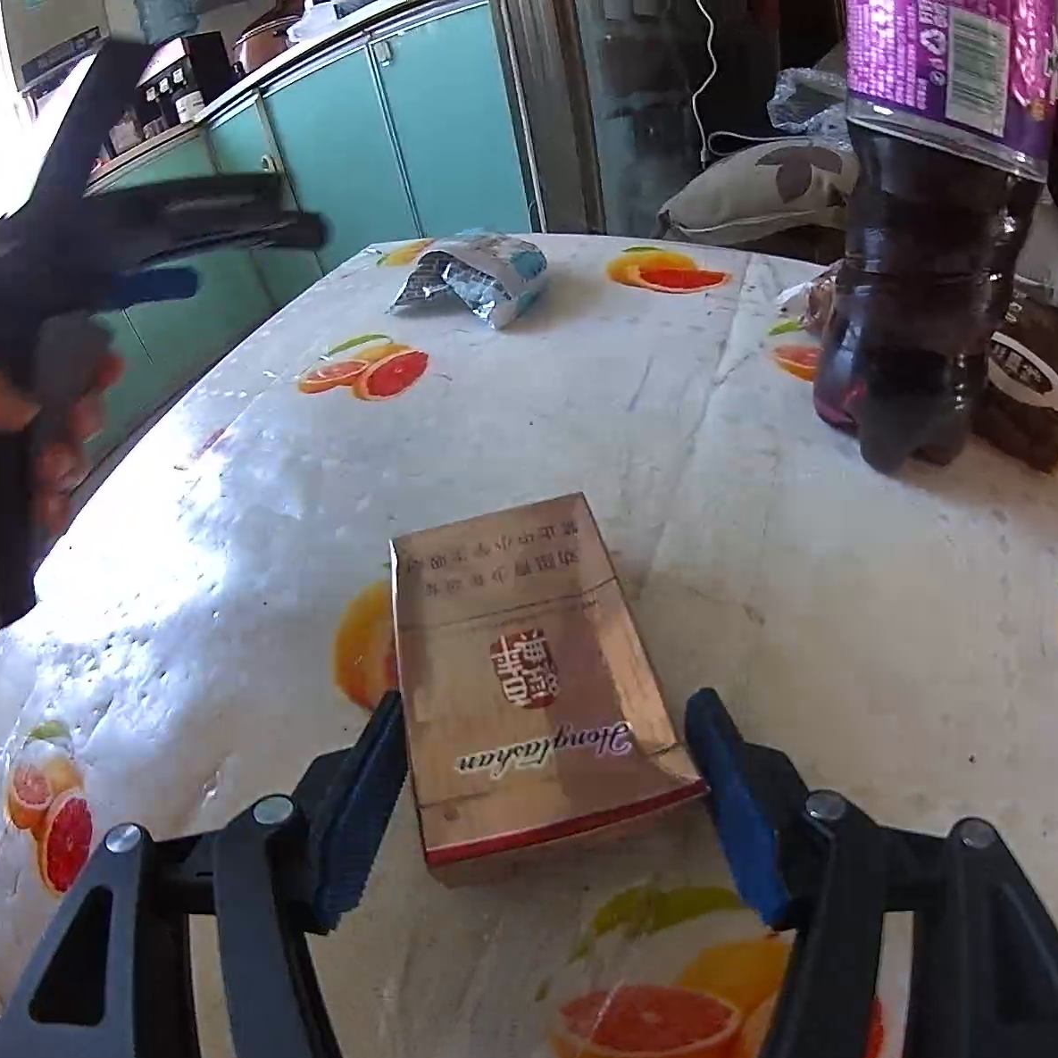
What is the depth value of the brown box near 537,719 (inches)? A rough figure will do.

Approx. 4 in.

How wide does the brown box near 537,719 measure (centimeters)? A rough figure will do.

Approx. 5 cm.

